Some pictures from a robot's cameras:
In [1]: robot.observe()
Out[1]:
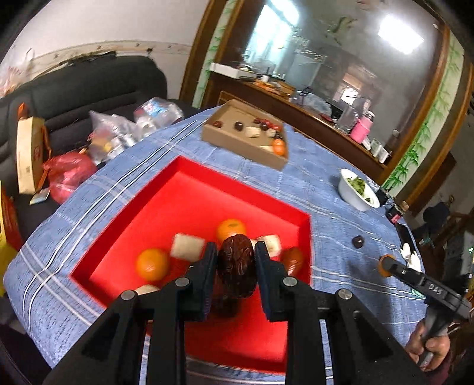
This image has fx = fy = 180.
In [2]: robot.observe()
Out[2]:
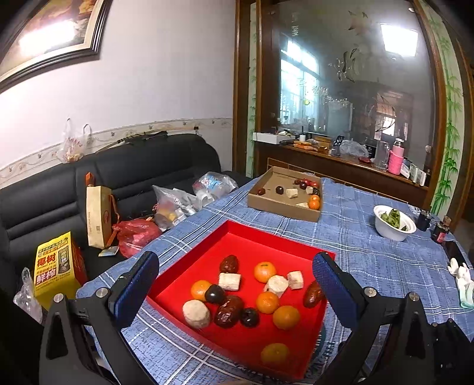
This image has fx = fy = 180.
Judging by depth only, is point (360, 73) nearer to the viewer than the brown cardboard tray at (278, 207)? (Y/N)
N
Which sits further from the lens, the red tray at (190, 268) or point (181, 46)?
point (181, 46)
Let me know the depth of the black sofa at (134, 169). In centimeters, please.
approximately 97.4 cm
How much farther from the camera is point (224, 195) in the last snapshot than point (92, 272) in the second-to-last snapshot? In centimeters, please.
92.5 cm
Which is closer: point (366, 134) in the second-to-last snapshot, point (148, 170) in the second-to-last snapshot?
point (148, 170) in the second-to-last snapshot
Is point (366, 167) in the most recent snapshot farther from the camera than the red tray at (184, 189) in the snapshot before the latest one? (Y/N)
Y
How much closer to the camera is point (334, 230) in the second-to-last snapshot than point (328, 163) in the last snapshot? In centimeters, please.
57.7 cm
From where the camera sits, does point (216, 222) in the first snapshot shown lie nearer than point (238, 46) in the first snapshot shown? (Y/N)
Y
